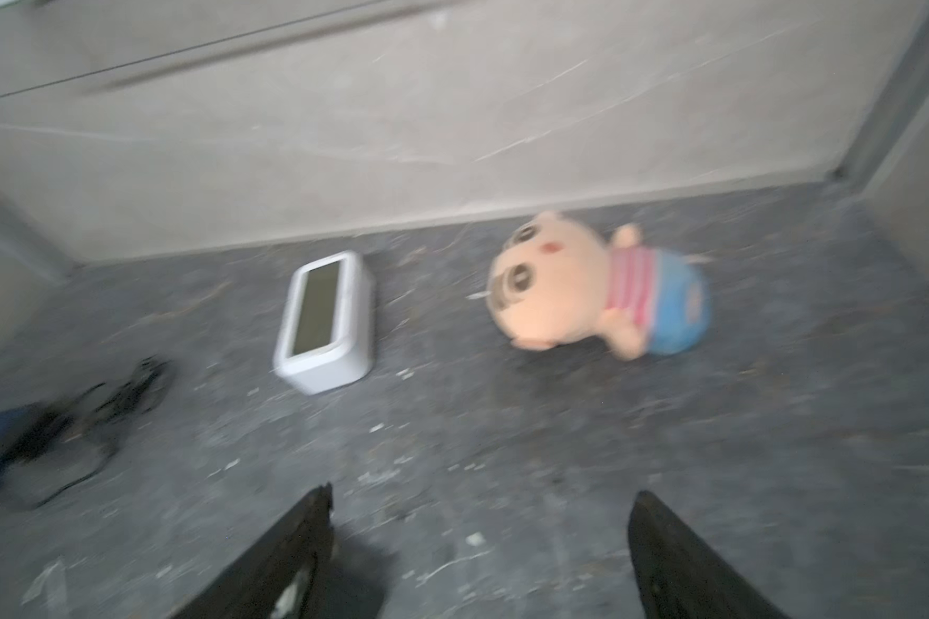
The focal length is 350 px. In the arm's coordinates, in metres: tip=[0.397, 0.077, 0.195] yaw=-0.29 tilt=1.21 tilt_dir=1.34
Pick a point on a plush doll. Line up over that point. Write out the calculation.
Plush doll: at (571, 288)
Spot straight below the gripper: (522, 590)
Error right in the image ≈ 0.056 m
Error up in the image ≈ 0.162 m
Image right, in the arm's axes = (cos(yaw), sin(yaw)) = (cos(-0.29), sin(-0.29)) = (0.958, -0.286)
Image up, in the arm's axes = (-sin(yaw), cos(yaw)) = (0.286, 0.958)
Move = error right × image right + error up × image up = 0.056 × (0.958, -0.286) + 0.162 × (0.286, 0.958) = (0.100, 0.139) m
Target = tip + move = (0.397, 0.077) + (0.100, 0.139) = (0.497, 0.216) m
Length of the move = √(0.100² + 0.139²) = 0.171 m
Lined up to begin with (within 0.02 m)? 0.171 ≥ 0.02, so no
